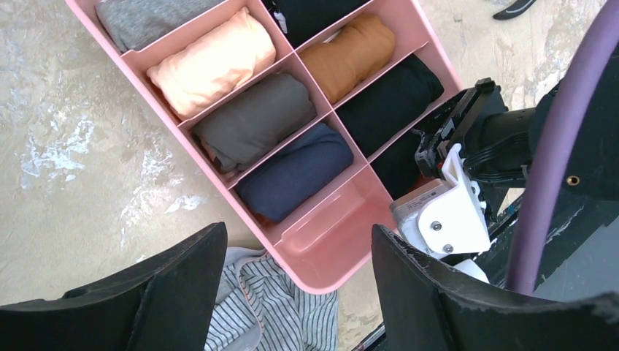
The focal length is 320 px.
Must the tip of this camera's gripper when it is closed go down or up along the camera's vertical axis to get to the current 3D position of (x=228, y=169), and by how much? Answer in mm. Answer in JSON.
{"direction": "up", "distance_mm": 31}

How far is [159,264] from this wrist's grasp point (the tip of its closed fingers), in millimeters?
67

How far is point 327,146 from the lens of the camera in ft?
0.954

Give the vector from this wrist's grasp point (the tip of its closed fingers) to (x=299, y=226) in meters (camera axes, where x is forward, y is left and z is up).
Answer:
(0.199, 0.008, -0.030)

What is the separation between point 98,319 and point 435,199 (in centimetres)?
16.9

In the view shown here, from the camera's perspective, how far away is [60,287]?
0.285 meters

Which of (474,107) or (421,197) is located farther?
(474,107)

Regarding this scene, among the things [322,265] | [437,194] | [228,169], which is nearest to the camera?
[437,194]

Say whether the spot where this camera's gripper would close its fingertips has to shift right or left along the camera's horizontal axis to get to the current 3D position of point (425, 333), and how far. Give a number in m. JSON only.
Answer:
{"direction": "right", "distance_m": 0.035}

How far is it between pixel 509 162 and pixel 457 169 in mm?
45

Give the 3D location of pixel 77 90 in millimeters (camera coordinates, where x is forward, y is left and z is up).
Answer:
(278, 210, 77)

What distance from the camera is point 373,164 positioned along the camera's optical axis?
29.9 cm

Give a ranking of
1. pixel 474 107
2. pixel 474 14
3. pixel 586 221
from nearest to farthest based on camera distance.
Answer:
1. pixel 474 107
2. pixel 474 14
3. pixel 586 221

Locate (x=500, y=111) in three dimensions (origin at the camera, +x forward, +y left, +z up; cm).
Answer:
(24.4, -14.6, 5.1)

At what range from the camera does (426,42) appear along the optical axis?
0.963ft

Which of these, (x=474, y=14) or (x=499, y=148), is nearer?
(x=499, y=148)

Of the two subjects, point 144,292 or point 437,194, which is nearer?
point 144,292

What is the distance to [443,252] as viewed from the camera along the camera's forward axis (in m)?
0.192

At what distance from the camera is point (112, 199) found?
29.3cm

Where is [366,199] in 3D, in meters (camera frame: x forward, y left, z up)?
(0.359, -0.060, -0.025)

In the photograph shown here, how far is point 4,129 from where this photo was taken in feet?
0.867

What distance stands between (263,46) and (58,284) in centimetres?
28.3

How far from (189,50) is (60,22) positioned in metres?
0.123

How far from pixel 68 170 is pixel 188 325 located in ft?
0.851

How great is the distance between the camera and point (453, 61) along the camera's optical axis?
39.6 cm

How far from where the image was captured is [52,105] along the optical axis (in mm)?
273

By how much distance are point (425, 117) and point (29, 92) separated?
0.356m
